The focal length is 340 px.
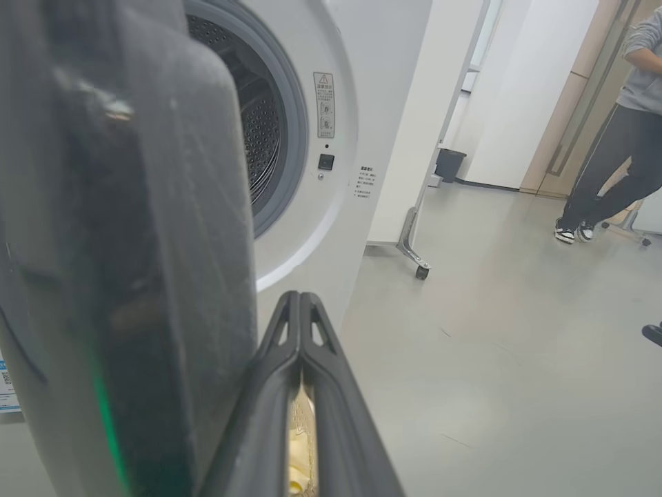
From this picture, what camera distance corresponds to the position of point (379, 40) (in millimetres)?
410

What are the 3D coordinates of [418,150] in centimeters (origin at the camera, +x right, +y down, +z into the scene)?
(31.1, -34.9, 124.2)

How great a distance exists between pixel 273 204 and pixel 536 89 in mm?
3754

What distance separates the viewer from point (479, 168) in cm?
360.2

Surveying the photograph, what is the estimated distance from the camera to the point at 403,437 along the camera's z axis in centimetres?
65.0

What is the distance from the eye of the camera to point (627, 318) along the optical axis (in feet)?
4.60

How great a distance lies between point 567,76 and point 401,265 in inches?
124.36

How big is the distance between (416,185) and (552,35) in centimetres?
293.6

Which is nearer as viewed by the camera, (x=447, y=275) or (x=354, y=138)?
(x=354, y=138)

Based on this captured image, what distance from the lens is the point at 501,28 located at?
3.21m

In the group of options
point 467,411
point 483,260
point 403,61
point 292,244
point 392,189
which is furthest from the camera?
point 483,260

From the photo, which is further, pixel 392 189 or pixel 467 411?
pixel 392 189

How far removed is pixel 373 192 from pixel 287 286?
194mm

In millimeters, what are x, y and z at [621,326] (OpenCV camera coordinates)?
(1057, 285, 1319)

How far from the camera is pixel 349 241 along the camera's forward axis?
54.0 centimetres

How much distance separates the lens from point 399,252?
148.1 cm

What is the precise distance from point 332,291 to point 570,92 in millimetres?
3858

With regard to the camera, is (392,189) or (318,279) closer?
(318,279)

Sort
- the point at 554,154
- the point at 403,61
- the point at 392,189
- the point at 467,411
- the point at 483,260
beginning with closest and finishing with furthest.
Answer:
1. the point at 403,61
2. the point at 467,411
3. the point at 392,189
4. the point at 483,260
5. the point at 554,154

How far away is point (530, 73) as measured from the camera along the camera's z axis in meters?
3.22

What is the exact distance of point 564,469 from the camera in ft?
2.22

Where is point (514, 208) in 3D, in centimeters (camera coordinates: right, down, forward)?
(151.9, -33.6, 296.5)

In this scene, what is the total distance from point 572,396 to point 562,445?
0.20m
